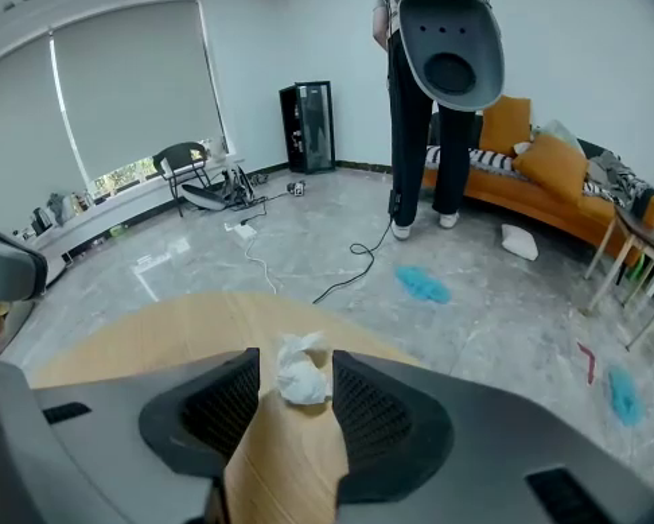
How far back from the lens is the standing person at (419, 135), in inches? 29.7 inches
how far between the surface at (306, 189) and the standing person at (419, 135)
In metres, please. 1.231 metres
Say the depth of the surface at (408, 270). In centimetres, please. 86.1 centimetres
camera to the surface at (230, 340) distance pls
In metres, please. 0.138 metres
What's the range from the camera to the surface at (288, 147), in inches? 92.7 inches
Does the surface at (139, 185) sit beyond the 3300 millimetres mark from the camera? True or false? False
